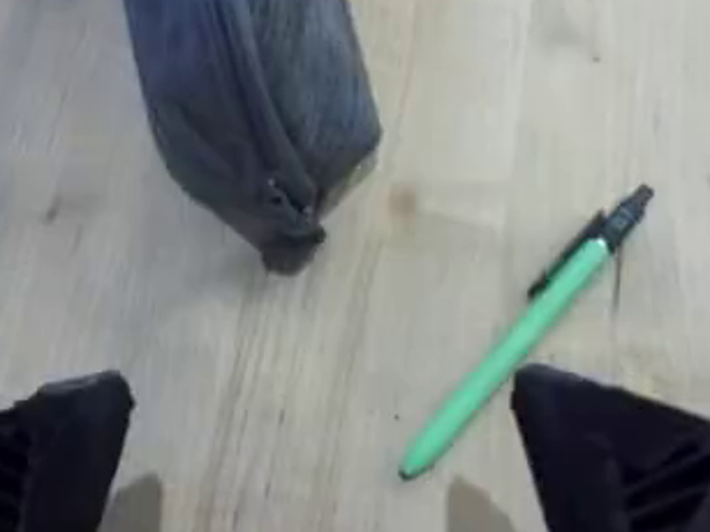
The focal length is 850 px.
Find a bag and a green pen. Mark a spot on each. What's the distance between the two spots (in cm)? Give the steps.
Bag: at (239, 54), depth ≈ 24.5 cm
Green pen: at (519, 341), depth ≈ 29.8 cm
Gap across the image ≈ 12.6 cm
Depth gap = 29.8 - 24.5 = 5.3 cm
Straight-line distance = √(gap across the image² + depth gap²) = √(12.6² + 5.3²) = 13.7 cm
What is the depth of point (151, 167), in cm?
31.6
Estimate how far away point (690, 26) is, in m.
0.357
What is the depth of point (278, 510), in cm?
28.0
